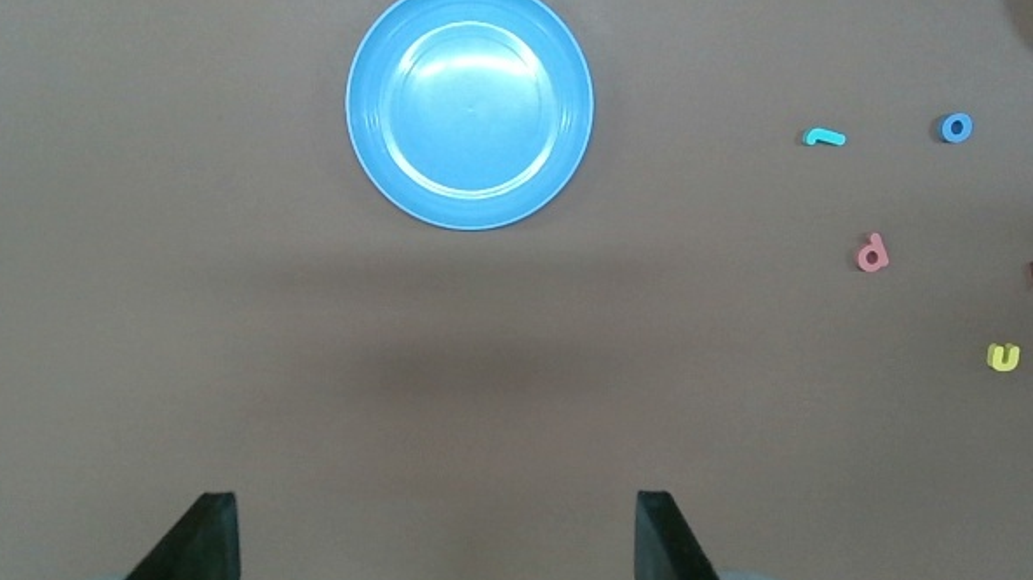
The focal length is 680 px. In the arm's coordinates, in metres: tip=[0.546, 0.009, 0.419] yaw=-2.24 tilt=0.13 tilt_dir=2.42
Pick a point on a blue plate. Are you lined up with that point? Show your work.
Blue plate: pixel (469, 107)
Going straight down, the gripper lands at: (471, 219)
Offset right in the image ≈ -0.001 m
Offset up in the image ≈ 0.091 m
Image right, in the arm's axes = (cos(yaw), sin(yaw)) = (cos(-2.24), sin(-2.24)) = (-0.620, -0.784)
Image up, in the arm's axes = (-sin(yaw), cos(yaw)) = (0.784, -0.620)
Move = offset right · image right + offset up · image up = -0.001 · (-0.620, -0.784) + 0.091 · (0.784, -0.620) = (0.072, -0.056) m
Target = tip + move = (0.546, 0.009) + (0.072, -0.056) = (0.618, -0.047) m
Length of the move = √(0.072² + (-0.056)²) = 0.091 m
Lined up (within 0.02 m)? 0.091 ≥ 0.02, so no
